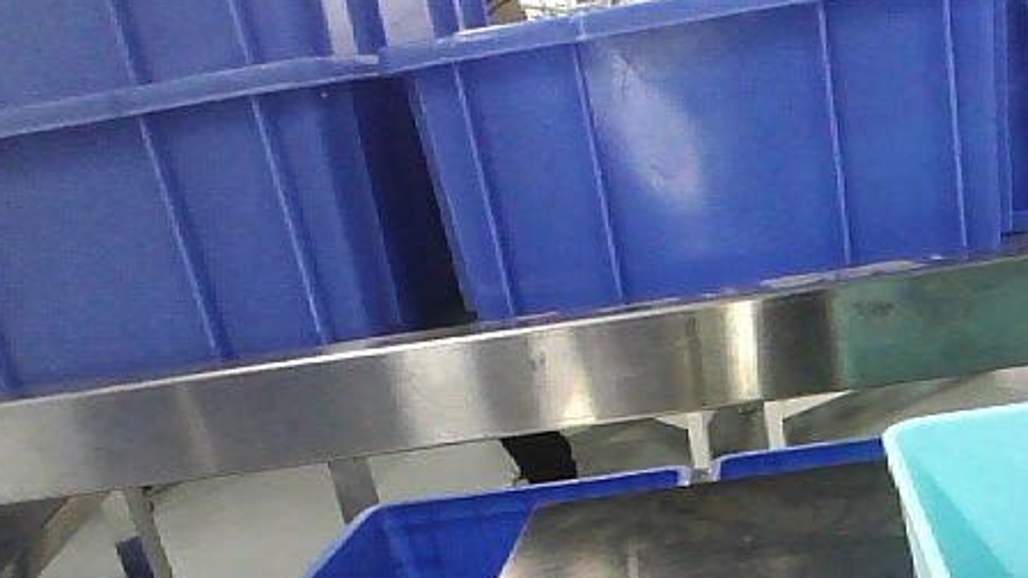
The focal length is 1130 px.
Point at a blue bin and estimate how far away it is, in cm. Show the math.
Pixel: (735, 136)
Opposite edges: (433, 183), (1000, 94)
Size in pixels = √((1000 - 433)² + (183 - 94)²) = 574 px
Real size ≈ 32.6 cm
Depth = focal length × real size / size in pixels = 1130 × 32.6 / 574 = 64.2 cm
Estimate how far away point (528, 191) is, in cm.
66.3
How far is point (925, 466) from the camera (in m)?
0.37
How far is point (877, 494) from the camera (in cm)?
58.7
